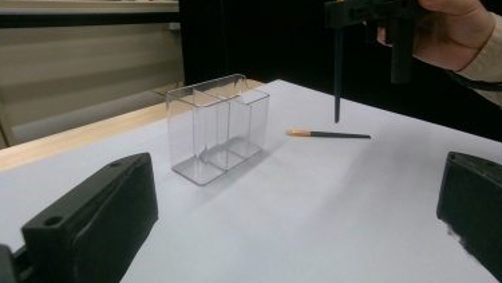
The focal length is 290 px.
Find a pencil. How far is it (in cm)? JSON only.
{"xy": [293, 133], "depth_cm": 48.1}
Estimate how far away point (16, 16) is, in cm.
84.6
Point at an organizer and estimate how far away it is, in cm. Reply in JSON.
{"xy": [217, 109], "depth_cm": 31.1}
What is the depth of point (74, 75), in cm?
139.5
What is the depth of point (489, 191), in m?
0.07
